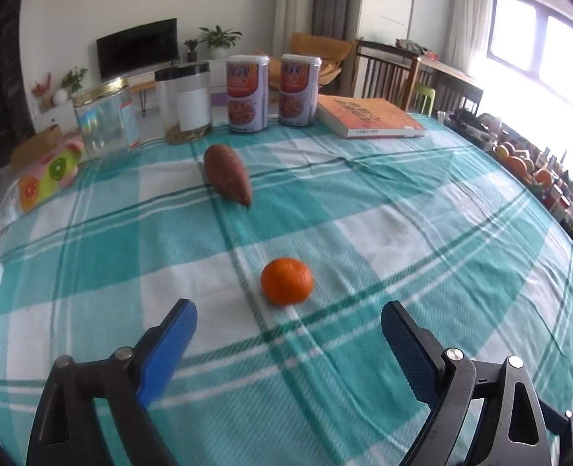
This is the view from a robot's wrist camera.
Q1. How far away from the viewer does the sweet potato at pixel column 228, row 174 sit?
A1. The camera is 22.7cm from the sweet potato at pixel column 228, row 174.

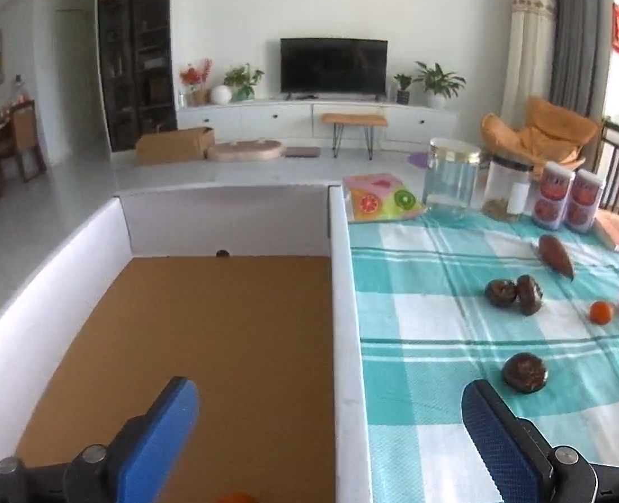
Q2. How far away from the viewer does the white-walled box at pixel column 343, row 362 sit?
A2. The camera is 18.2cm from the white-walled box at pixel column 343, row 362.

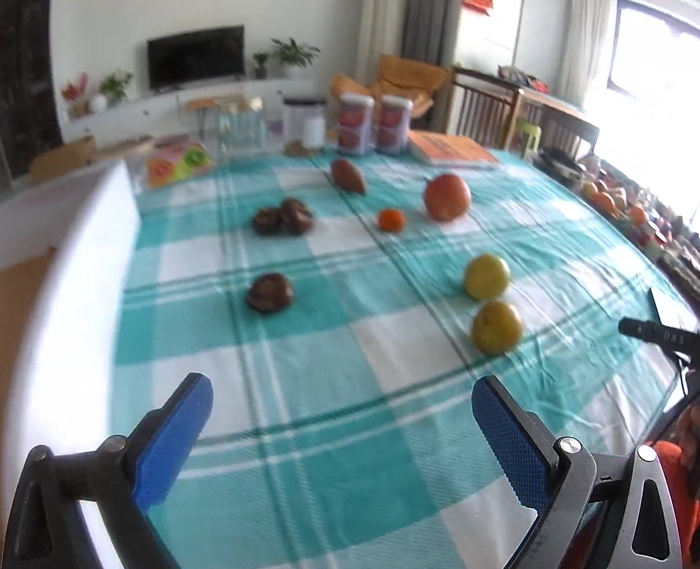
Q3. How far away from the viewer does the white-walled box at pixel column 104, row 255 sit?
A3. The camera is 23.7cm from the white-walled box at pixel column 104, row 255.

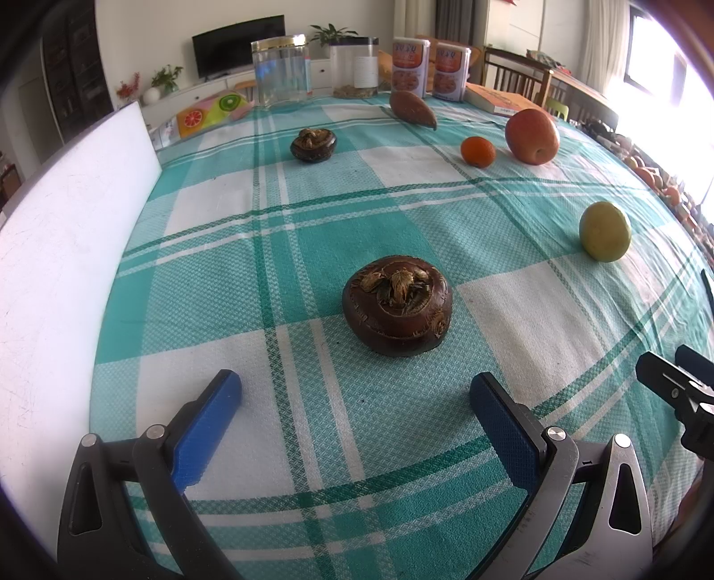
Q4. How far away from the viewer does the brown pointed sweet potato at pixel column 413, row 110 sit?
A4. The camera is 27.8cm from the brown pointed sweet potato at pixel column 413, row 110.

